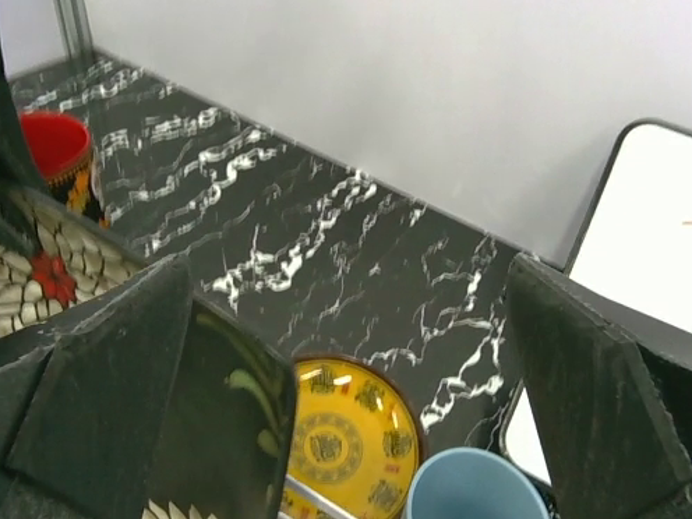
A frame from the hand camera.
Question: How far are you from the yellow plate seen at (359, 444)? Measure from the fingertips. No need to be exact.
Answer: 314 millimeters

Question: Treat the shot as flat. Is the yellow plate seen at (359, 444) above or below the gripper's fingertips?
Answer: below

